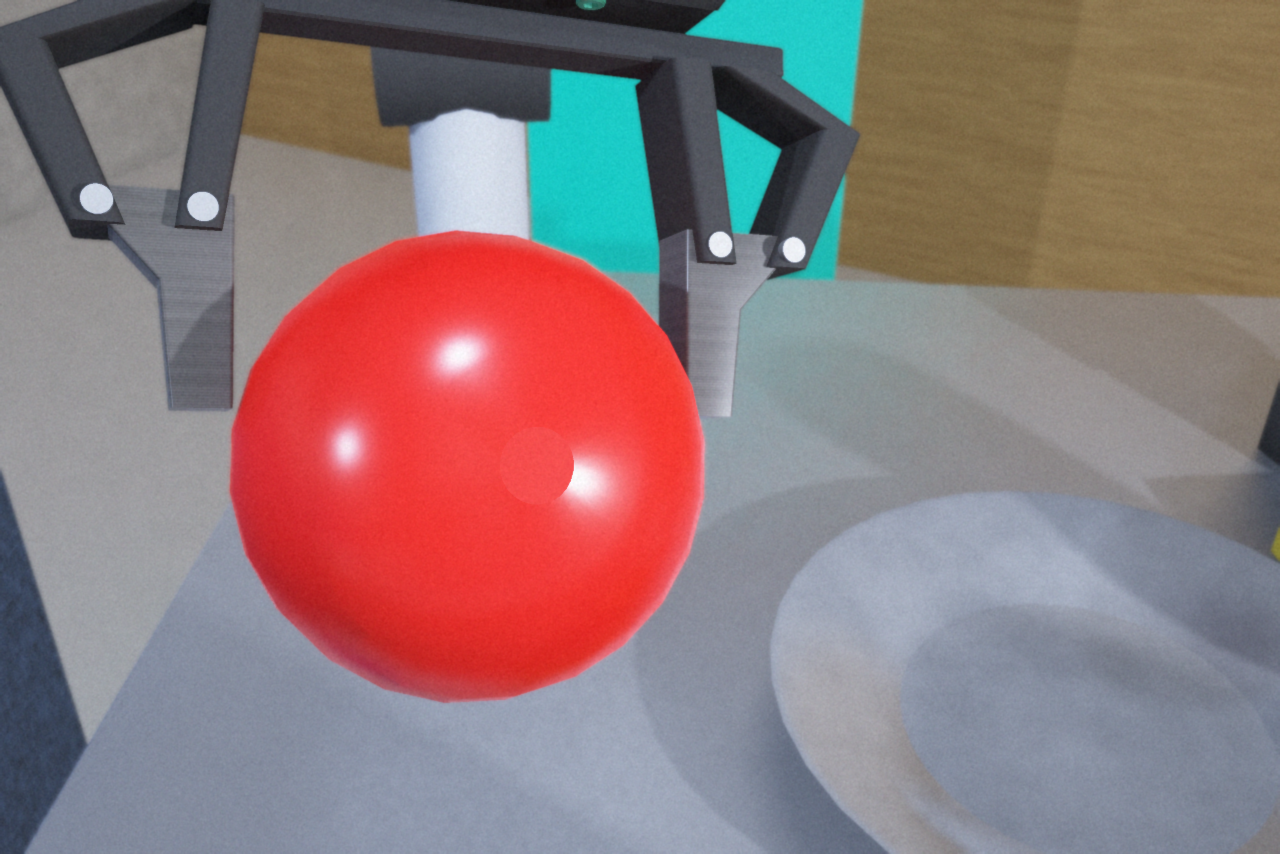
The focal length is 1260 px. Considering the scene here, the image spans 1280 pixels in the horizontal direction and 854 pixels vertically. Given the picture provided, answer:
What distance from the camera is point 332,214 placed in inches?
124.84

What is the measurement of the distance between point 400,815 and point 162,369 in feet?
7.522

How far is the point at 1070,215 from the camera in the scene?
8.662 ft

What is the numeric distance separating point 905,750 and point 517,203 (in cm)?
30.4

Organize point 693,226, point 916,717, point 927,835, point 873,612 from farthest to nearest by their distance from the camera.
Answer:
point 873,612
point 916,717
point 927,835
point 693,226

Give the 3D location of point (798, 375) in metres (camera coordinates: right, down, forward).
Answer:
(0.079, -0.026, 0.632)

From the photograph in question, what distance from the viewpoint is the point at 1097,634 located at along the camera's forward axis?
1.523 ft

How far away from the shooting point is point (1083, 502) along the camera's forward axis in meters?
0.501

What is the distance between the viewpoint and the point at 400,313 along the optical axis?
0.602 feet

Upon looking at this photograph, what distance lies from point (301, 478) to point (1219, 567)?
1.310ft

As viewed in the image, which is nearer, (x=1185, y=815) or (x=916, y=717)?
(x=1185, y=815)

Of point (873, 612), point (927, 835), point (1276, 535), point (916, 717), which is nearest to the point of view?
point (927, 835)

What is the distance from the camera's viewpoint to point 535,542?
18.1cm

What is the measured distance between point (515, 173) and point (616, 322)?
39.5 cm

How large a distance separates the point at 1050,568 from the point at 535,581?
0.353 metres

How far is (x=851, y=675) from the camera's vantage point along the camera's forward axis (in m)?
0.435

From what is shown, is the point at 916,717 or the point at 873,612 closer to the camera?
the point at 916,717

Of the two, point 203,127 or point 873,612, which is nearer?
point 203,127

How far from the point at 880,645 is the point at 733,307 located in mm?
252

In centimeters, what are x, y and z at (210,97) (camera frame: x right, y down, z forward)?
(-6.6, -5.1, 19.5)

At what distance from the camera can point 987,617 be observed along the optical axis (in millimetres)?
471

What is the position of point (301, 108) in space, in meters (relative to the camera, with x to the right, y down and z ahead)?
(-0.940, -0.885, 3.505)

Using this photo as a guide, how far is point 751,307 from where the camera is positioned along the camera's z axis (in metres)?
0.695
